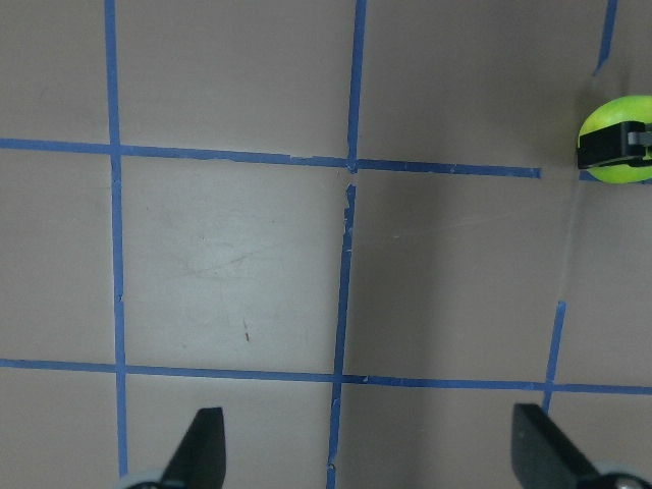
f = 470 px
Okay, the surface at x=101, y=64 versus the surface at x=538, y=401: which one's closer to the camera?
the surface at x=101, y=64
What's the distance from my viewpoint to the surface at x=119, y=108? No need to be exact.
469 millimeters
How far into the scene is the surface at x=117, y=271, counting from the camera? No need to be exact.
503 millimeters
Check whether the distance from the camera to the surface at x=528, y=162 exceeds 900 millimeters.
no
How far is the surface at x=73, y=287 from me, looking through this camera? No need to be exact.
506 millimeters
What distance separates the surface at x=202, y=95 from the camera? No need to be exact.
468 millimeters
